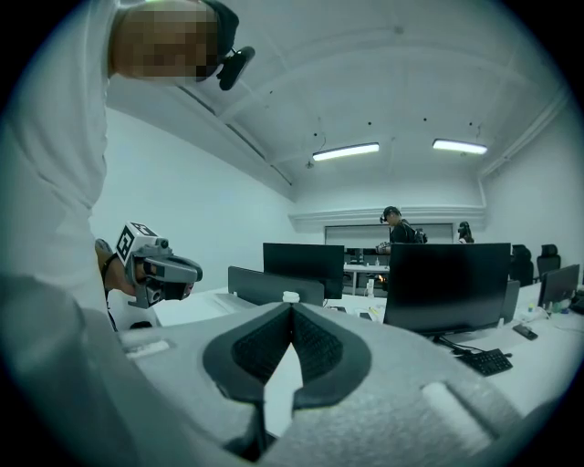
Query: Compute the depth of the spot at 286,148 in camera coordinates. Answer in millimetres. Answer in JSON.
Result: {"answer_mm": 2948}
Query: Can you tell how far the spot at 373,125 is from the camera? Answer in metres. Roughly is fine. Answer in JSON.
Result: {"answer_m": 2.01}
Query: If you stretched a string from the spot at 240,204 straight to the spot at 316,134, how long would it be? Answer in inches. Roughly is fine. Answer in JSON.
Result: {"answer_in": 83}
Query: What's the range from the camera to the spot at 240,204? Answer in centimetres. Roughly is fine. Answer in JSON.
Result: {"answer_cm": 235}
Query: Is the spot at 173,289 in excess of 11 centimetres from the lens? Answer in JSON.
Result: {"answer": true}
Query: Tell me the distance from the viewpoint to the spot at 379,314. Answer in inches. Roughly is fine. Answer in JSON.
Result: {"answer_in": 30}
